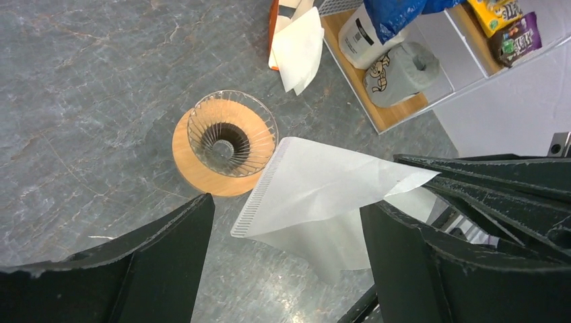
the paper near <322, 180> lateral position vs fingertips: 18 millimetres to the right
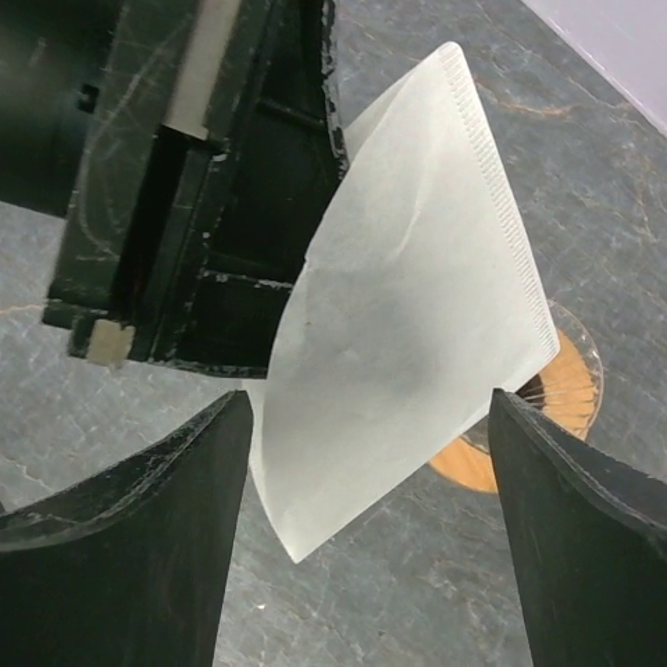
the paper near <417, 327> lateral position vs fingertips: 14 millimetres to the right
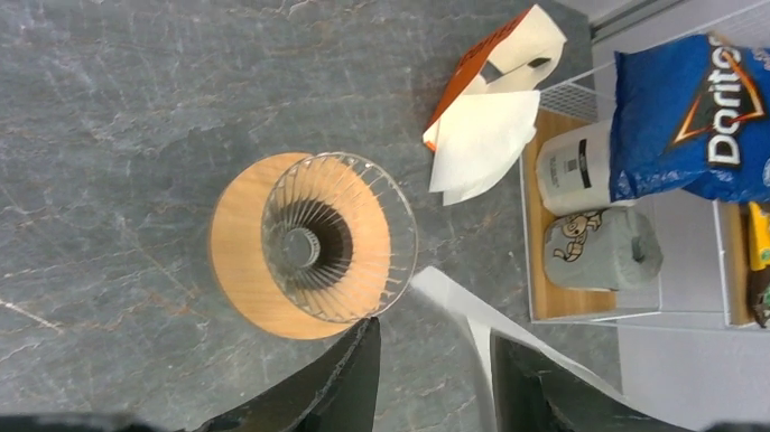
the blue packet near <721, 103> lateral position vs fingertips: 264 millimetres to the right
